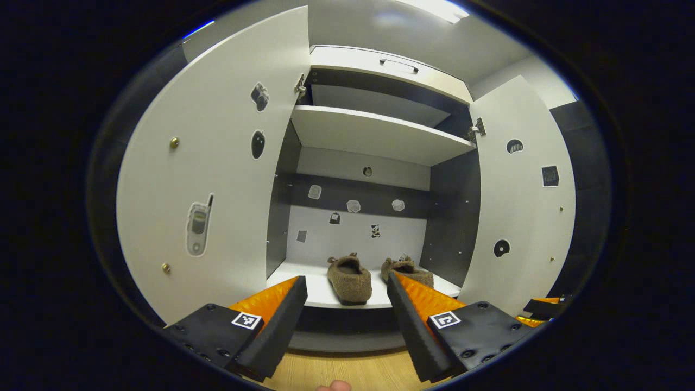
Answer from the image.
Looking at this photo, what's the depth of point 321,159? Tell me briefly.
Roughly 613 mm from the viewpoint.
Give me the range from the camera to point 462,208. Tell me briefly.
465 mm or so.
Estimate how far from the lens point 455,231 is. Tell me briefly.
Close to 479 mm.
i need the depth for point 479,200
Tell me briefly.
Close to 387 mm.
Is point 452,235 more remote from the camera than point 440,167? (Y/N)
N
